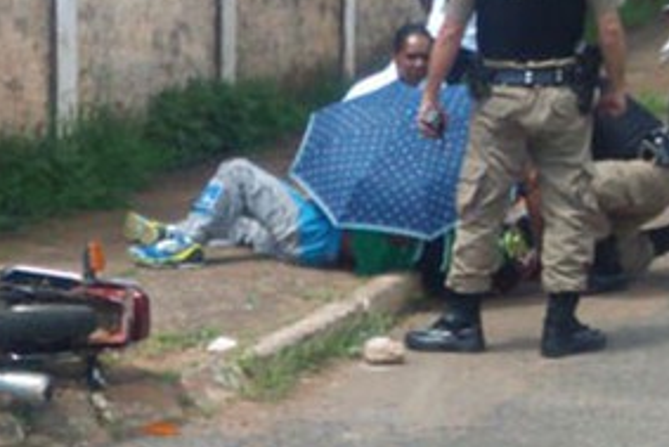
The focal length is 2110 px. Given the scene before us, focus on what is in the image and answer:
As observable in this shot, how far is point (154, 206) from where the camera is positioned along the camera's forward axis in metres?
10.7

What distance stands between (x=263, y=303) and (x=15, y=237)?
1.84 m

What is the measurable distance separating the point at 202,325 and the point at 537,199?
1414mm

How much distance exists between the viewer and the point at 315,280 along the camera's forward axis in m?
8.92

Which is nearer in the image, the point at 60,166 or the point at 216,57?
the point at 60,166

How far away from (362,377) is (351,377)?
0.04 m

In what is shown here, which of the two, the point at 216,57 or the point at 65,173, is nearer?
the point at 65,173

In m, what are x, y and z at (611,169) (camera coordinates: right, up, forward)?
(1.11, 0.22, 8.56)

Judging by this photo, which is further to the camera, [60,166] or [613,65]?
[60,166]

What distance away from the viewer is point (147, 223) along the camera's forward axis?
9322 mm

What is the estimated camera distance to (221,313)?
8309 millimetres

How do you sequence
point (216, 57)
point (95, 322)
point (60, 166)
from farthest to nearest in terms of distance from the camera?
1. point (216, 57)
2. point (60, 166)
3. point (95, 322)

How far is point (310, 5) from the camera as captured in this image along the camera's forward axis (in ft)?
45.2

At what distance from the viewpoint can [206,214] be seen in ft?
30.4

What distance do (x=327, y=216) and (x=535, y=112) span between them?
5.29 feet

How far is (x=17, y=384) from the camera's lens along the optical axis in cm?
648

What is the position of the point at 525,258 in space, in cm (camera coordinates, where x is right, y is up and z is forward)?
(79, -15, 878)

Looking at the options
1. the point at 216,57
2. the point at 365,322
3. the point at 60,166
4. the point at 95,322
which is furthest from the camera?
the point at 216,57

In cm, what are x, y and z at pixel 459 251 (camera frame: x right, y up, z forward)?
(46, -11, 782)

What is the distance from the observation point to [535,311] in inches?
343

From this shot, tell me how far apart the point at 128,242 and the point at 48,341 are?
120 inches

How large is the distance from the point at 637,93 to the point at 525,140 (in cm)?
744

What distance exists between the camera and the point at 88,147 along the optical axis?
1089 centimetres
